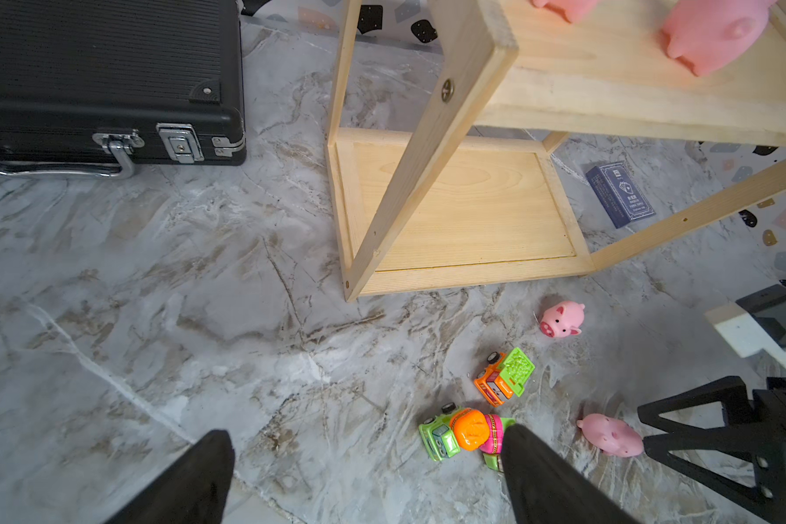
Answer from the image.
Is the pig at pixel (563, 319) neither left of the centre nor in the exact middle of the photo?
=> yes
If you were aiming the camera, would you swing it right or left to put the black hard case at pixel (65, 70) dead centre?
=> left
Someone who gets it wrong says the pig is on which side of the gripper in the camera view, left or right?
=> left
